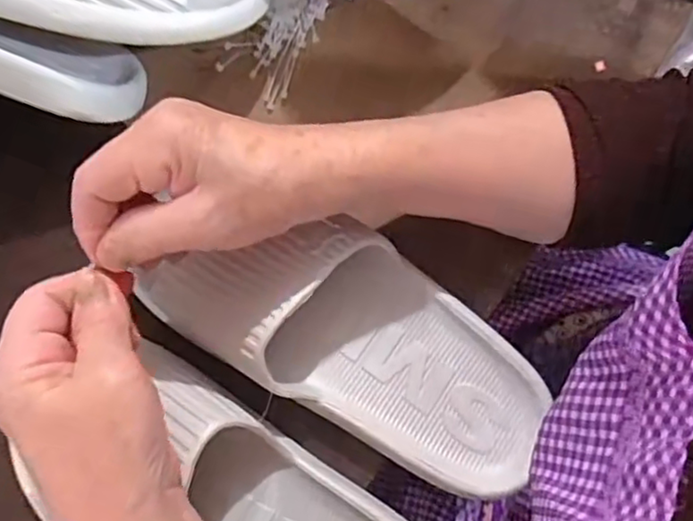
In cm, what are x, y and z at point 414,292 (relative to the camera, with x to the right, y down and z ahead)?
(3.8, 1.8, 36.4)

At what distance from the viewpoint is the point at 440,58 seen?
1.384 feet

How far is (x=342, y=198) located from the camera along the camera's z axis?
29.9 cm

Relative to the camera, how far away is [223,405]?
0.323 m

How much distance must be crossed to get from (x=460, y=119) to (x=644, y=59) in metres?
0.166

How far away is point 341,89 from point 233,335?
0.572 ft

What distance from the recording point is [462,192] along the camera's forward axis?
0.328m

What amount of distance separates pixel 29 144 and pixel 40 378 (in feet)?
0.673

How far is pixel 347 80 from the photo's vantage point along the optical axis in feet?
1.383

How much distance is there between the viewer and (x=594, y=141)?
1.118 ft

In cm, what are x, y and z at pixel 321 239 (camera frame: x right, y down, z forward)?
(-1.3, -1.1, 33.5)

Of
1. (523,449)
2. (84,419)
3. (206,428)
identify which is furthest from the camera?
(523,449)

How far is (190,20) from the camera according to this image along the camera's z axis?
0.355 m

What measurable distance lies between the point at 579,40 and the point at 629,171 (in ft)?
0.406

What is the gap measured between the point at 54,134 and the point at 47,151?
11mm

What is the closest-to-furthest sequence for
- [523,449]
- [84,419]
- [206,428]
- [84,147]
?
[84,419] → [206,428] → [523,449] → [84,147]

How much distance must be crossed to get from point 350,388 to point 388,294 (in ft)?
0.179

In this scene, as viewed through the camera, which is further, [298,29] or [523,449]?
[298,29]

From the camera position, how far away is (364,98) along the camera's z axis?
1.388ft

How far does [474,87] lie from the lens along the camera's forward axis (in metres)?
0.417

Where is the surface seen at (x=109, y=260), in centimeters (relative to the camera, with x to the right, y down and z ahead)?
(-10.4, 0.0, 28.7)

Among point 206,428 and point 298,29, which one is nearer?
point 206,428

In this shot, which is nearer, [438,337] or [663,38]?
[438,337]
